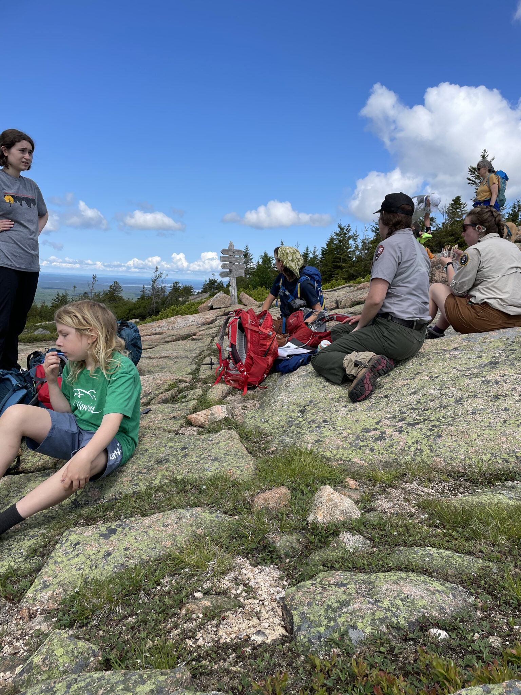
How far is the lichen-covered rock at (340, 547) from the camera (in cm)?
235.0
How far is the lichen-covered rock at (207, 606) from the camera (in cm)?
200.2
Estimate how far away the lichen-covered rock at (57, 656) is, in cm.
173.7
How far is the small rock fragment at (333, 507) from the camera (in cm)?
263.9
